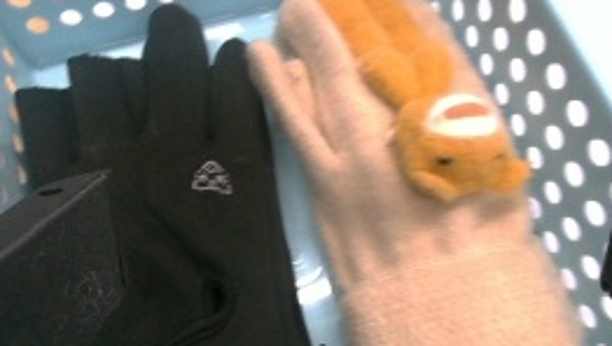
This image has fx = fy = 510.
Prompt: Range to the beige knitted glove at column 421, row 288?
Response: I'd estimate 168 millimetres.

Prompt: distance from camera to the small orange plush toy at column 433, row 113?
Response: Approximately 169 millimetres.

Prompt: So which is further, the spot at column 141, row 106 or the basket at column 585, row 148?
Response: I think the spot at column 141, row 106.

Prompt: Determine whether the spot at column 444, row 47 is located at a distance greater than 320 millimetres from the camera. Yes or no?
Response: no

Prompt: Camera-to-black glove at column 188, row 277 range?
Response: 172 millimetres from the camera.

Prompt: How far into the scene is the spot at column 94, row 129, counting from the camera?
Response: 198 millimetres from the camera.

Prompt: Are the camera and the spot at column 508, row 101 less than 300 millimetres apart? Yes or no?
Response: yes

Prompt: Now determine: the spot at column 36, row 75 or the spot at column 566, row 218, which is farther from the camera?
Response: The spot at column 36, row 75, it's more distant.

